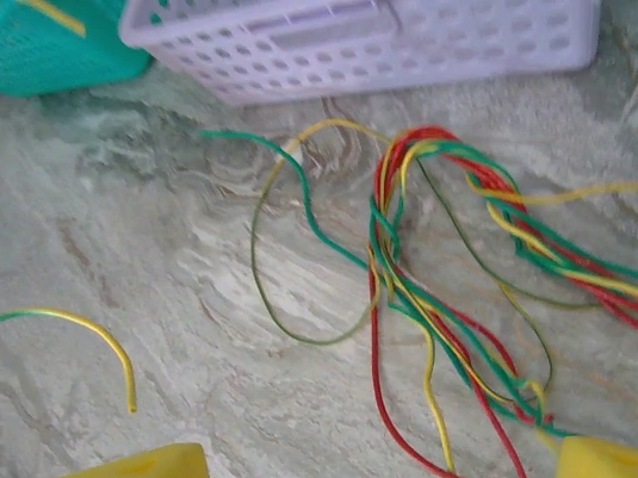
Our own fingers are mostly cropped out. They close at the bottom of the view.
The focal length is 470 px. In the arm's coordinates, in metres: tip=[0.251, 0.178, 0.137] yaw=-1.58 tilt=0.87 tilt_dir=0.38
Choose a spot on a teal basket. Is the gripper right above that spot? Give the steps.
Teal basket: pixel (43, 56)
Spot straight below the gripper: (499, 455)
Error right in the image: about -0.300 m
Error up in the image: about 0.288 m
Image right, in the arm's axes = (cos(yaw), sin(yaw)) = (cos(-1.58), sin(-1.58)) = (-0.009, -1.000)
Image up, in the arm's axes = (-sin(yaw), cos(yaw)) = (1.000, -0.009)
Move = error right * image right + error up * image up = -0.300 * (-0.009, -1.000) + 0.288 * (1.000, -0.009) = (0.291, 0.297) m
Goal = tip + move = (0.251, 0.178) + (0.291, 0.297) = (0.542, 0.475) m
Length of the move = sqrt(0.291^2 + 0.297^2) = 0.416 m
Lined up (within 0.02 m)? 0.416 >= 0.02, so no
